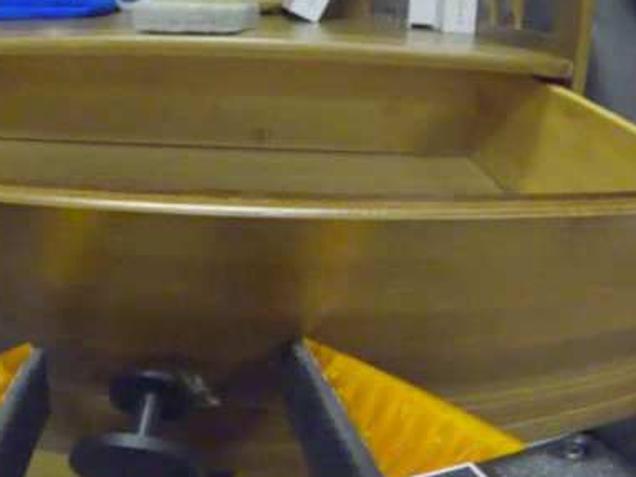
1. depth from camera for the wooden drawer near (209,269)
Roughly 13.7 cm from the viewpoint.
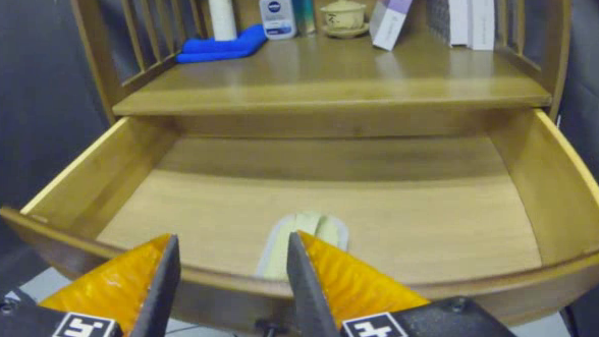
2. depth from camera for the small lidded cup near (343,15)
Roughly 49.9 cm from the viewpoint.
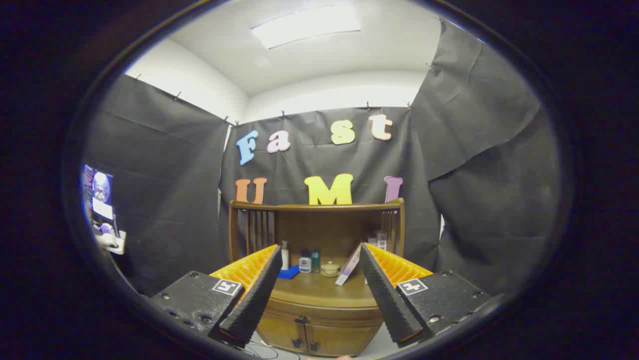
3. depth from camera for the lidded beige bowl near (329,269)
Roughly 63.7 cm from the viewpoint.
